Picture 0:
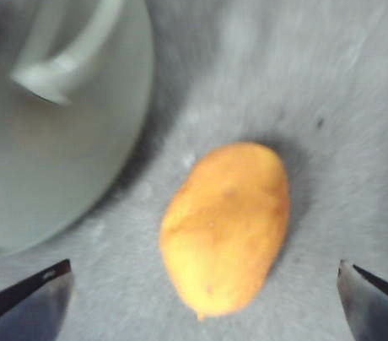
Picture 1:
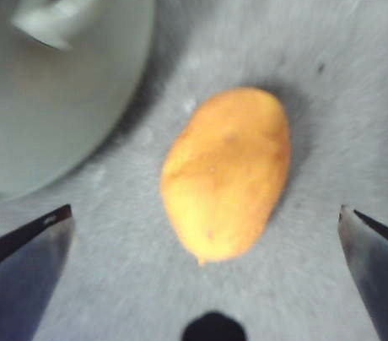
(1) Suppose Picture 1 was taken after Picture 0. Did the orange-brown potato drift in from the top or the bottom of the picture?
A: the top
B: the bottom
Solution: B
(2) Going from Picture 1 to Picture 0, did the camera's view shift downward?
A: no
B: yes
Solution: A
